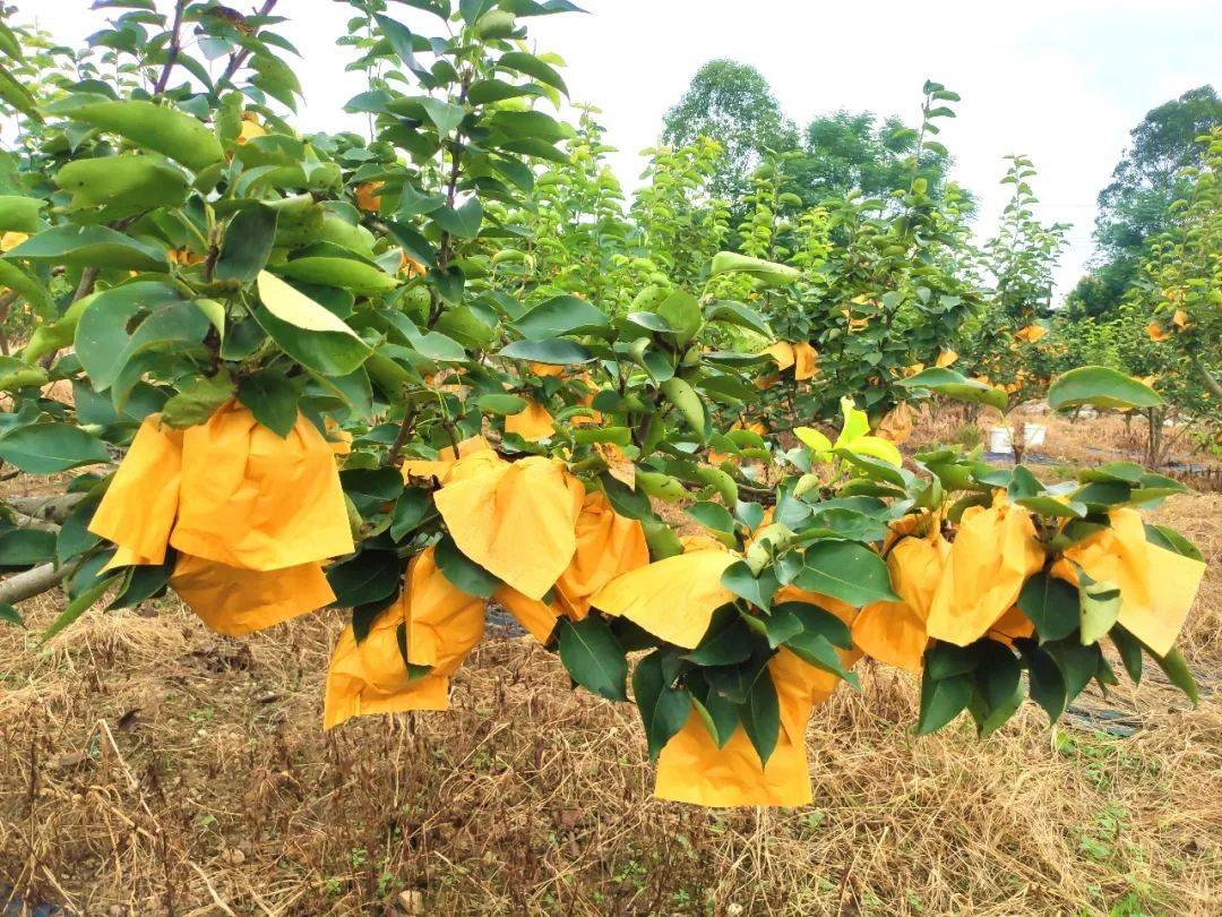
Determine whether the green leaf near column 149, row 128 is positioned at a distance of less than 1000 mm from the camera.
Yes
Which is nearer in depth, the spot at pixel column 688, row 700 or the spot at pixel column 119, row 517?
Of the spot at pixel column 119, row 517 and the spot at pixel column 688, row 700, the one nearer the lens is the spot at pixel column 119, row 517.
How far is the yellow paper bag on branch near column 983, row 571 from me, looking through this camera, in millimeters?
The yellow paper bag on branch near column 983, row 571 is at a depth of 947 mm.
